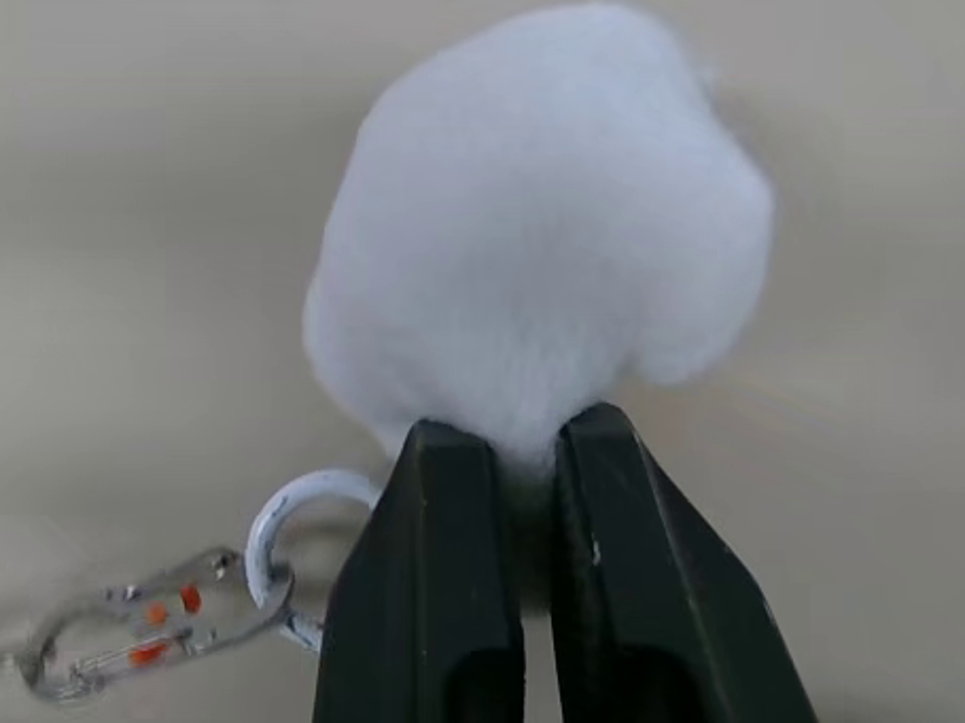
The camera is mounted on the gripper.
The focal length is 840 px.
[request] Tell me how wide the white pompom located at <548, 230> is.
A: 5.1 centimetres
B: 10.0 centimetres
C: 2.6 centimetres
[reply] A
